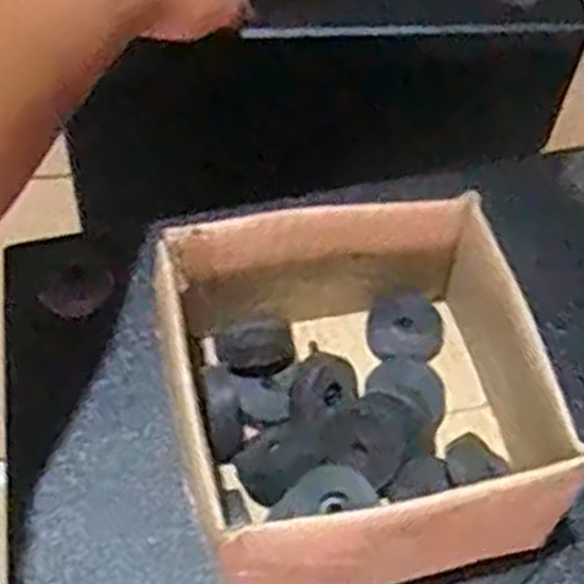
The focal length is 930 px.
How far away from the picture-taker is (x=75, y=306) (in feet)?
1.598

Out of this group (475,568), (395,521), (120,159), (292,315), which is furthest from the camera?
(120,159)

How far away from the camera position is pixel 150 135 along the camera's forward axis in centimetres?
70.6

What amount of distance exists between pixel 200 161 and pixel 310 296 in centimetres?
30.3

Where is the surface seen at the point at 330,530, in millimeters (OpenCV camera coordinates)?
(14, 88, 344)

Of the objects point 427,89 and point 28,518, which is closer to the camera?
point 28,518

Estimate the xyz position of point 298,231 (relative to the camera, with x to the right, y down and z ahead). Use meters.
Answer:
(0.003, -0.028, 0.433)

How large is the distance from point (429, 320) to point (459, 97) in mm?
347

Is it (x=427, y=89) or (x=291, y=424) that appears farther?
(x=427, y=89)

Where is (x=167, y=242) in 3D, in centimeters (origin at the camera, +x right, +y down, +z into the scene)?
(-5.5, -2.2, 40.8)

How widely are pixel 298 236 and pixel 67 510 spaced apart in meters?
0.165

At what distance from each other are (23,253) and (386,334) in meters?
0.205

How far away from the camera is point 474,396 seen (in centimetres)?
46.9

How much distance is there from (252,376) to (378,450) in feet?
0.229

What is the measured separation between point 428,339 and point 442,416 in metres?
0.041

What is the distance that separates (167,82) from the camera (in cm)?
67.9

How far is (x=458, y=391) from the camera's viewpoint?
0.468 meters

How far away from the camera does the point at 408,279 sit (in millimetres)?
476

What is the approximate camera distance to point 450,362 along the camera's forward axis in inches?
18.76

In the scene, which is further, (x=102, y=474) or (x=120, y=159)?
(x=120, y=159)

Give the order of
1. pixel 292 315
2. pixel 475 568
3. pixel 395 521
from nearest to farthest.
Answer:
1. pixel 395 521
2. pixel 475 568
3. pixel 292 315

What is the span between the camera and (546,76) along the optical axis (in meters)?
0.753

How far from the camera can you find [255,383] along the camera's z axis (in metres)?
0.449
